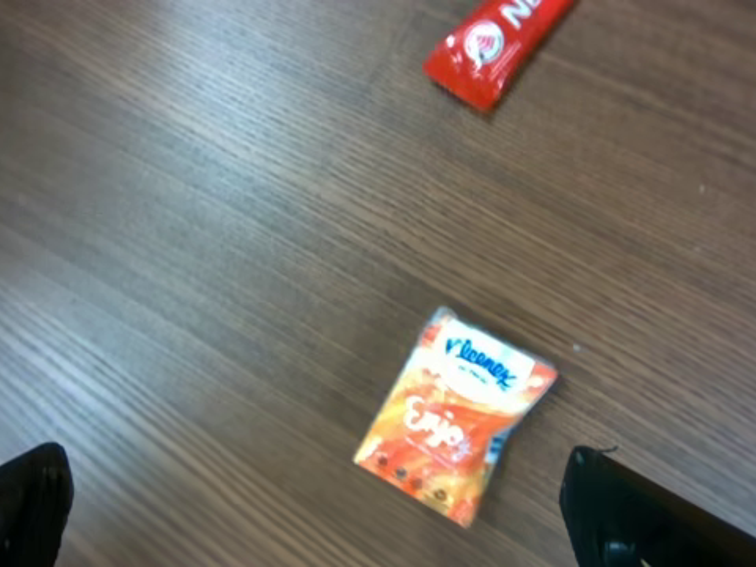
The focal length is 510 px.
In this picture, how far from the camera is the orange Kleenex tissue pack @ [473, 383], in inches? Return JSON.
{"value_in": 7.7}
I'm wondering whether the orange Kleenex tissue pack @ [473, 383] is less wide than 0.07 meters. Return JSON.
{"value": true}
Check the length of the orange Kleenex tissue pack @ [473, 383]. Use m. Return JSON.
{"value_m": 0.071}
